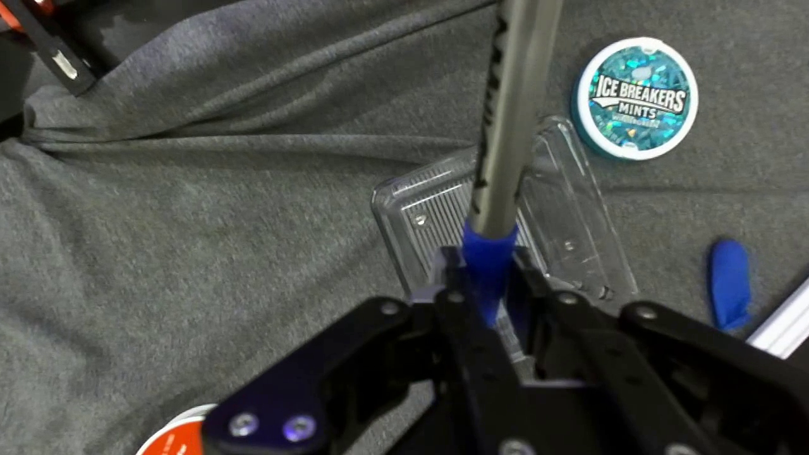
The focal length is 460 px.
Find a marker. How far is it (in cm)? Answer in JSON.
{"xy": [515, 120], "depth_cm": 12.7}
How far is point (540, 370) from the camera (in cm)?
13.3
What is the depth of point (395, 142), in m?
0.308
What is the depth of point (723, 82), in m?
0.318
